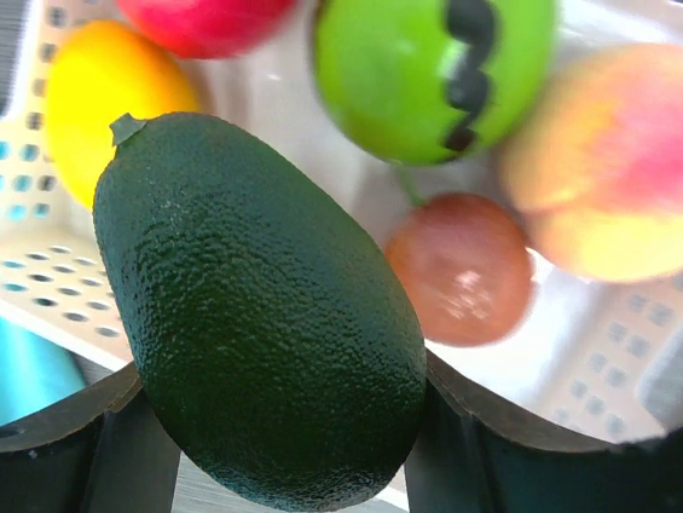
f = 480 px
<question>From the camera, how far is the white basket @ x=588, y=362 (inches)? A rough figure will do. Digits only.</question>
<answer>8</answer>
<question>tool tip to the dark green plastic fruit @ x=270, y=320, distance please
[inches] A rough figure will do. Digits only.</question>
<answer>3</answer>
<question>does the tool need to go right to center on the white basket @ x=588, y=362</question>
<answer>Yes</answer>
